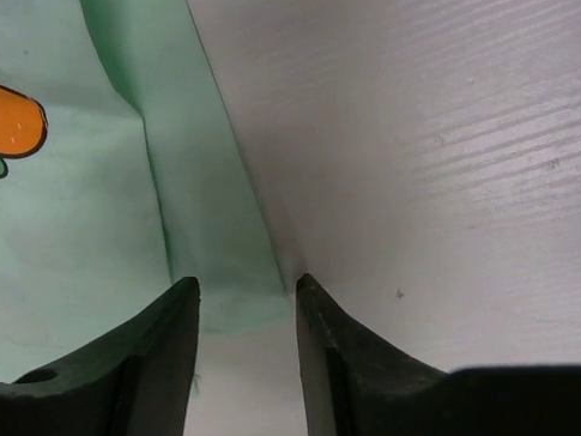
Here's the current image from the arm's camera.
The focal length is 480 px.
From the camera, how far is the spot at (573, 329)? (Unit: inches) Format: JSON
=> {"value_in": 5.9}
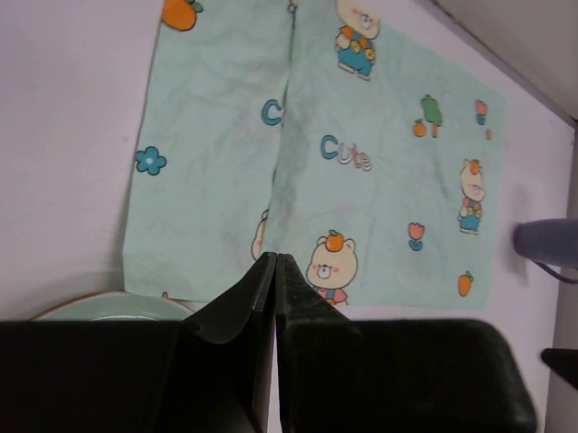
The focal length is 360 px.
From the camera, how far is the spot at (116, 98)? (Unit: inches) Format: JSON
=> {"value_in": 11.6}
